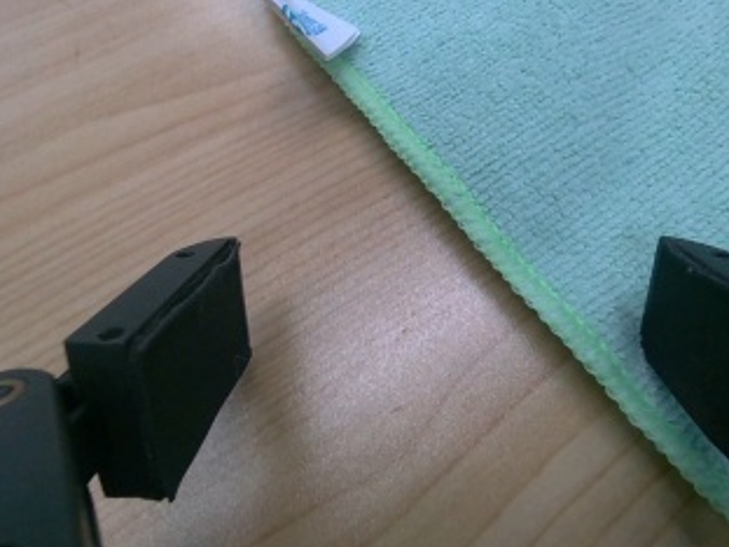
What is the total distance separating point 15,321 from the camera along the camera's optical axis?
0.12 metres

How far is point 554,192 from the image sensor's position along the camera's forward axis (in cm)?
10.2

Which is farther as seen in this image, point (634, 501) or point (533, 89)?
point (533, 89)

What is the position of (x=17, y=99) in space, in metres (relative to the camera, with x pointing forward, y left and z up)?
(0.145, 0.092, 0.047)

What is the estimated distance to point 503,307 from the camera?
104 mm

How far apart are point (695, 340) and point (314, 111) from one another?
0.10 m

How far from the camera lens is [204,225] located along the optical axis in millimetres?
122

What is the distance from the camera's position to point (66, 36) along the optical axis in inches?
6.00

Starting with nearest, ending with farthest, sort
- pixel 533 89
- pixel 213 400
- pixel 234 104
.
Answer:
pixel 213 400 → pixel 533 89 → pixel 234 104

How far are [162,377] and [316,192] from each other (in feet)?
0.21

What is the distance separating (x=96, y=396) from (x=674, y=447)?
9.2 cm

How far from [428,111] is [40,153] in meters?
0.10

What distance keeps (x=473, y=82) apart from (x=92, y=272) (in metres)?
0.10

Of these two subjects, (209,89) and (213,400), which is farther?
(209,89)

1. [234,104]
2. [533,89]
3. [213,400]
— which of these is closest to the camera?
[213,400]

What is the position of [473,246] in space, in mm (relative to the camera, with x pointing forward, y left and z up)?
(107, -23, 6)

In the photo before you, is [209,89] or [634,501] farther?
[209,89]

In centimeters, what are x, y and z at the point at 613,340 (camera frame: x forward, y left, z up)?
(9.0, -4.6, -1.2)

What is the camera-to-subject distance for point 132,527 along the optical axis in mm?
98

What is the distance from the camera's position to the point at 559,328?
0.308 feet

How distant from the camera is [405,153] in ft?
0.37

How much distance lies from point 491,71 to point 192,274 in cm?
8.3

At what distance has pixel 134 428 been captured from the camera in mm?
67
